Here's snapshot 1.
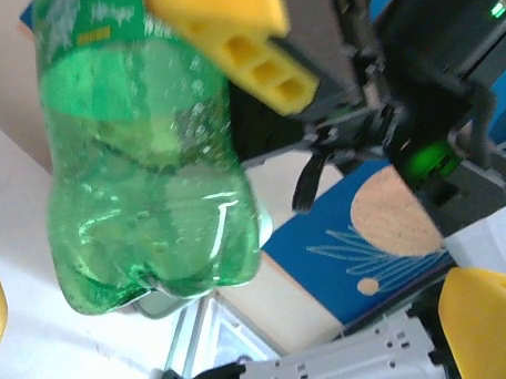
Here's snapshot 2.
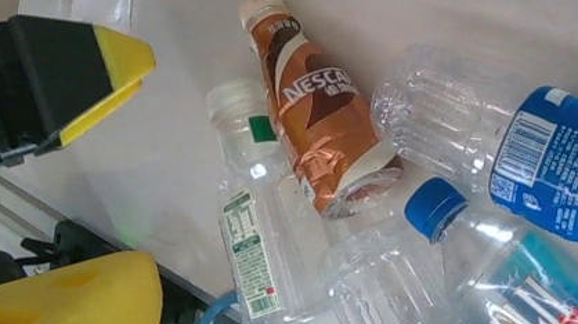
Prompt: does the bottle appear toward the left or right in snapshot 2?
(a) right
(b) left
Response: a

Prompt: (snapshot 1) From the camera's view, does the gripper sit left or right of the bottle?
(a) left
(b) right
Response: b

